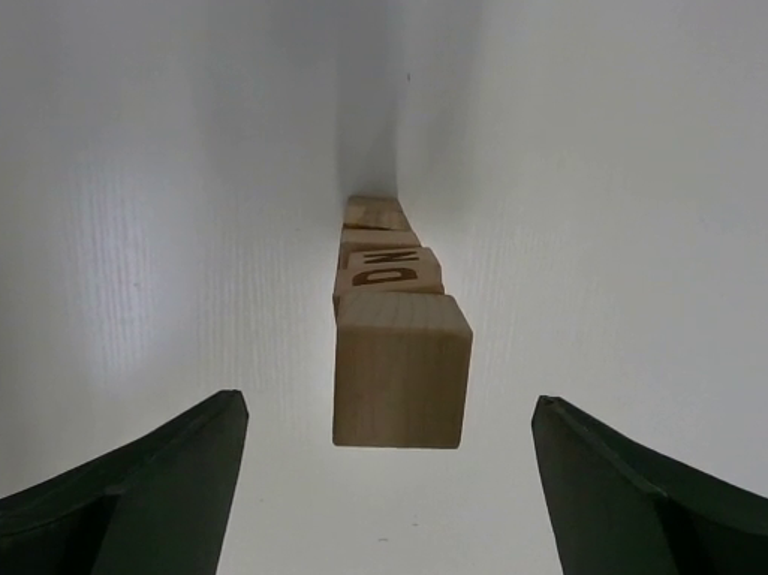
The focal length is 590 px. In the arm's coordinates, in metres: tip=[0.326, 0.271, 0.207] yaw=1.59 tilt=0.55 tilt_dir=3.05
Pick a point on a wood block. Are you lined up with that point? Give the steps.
Wood block: pixel (403, 351)
Going straight down, the gripper lands at: (384, 410)
Error right in the image ≈ 0.003 m
Error up in the image ≈ 0.021 m
Image right, in the arm's axes = (cos(yaw), sin(yaw)) = (cos(1.59), sin(1.59)) = (-0.019, 1.000)
Image up, in the arm's axes = (-sin(yaw), cos(yaw)) = (-1.000, -0.019)
Move = error right × image right + error up × image up = 0.003 × (-0.019, 1.000) + 0.021 × (-1.000, -0.019) = (-0.021, 0.003) m
New position = tip + move = (0.326, 0.271) + (-0.021, 0.003) = (0.305, 0.274) m
Distance to move = √((-0.021)² + 0.003²) = 0.021 m
Lined up (within 0.02 m)? 0.021 ≥ 0.02, so no
